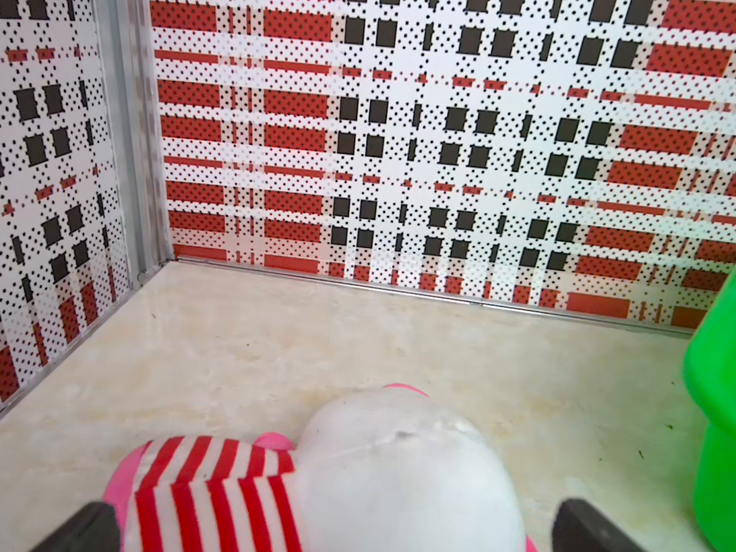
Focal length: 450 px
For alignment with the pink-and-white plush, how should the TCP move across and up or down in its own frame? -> 0.016 meters right, 0.079 meters down
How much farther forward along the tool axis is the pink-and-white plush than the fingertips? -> About 0.054 meters
